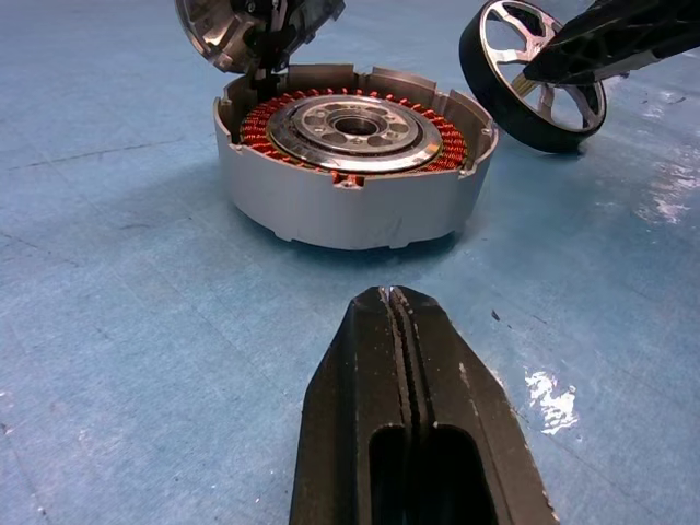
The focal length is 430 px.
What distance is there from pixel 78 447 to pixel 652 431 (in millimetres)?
130

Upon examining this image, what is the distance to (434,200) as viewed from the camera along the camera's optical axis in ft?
0.43

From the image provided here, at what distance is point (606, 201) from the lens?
7.36 inches

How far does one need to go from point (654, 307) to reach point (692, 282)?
2.7 cm

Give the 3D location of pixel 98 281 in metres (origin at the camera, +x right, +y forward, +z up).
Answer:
(-0.072, 0.123, -0.005)

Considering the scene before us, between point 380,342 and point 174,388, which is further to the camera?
point 174,388

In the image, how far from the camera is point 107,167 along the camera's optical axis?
0.17 metres

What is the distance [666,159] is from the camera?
229 millimetres

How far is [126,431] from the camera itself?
0.299 feet

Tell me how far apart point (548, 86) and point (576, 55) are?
0.05 metres

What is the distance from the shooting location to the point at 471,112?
16.5cm

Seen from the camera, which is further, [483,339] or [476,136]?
[476,136]

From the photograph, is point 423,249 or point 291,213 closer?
point 291,213

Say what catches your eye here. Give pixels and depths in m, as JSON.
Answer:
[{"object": "lid", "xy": [254, 30], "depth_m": 0.153}, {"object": "motor housing", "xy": [352, 164], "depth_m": 0.140}]

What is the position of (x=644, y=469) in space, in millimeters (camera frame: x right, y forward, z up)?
(66, 95, -46)

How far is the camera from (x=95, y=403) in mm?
95

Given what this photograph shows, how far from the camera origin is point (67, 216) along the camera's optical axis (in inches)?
5.71

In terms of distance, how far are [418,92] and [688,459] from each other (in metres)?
0.15
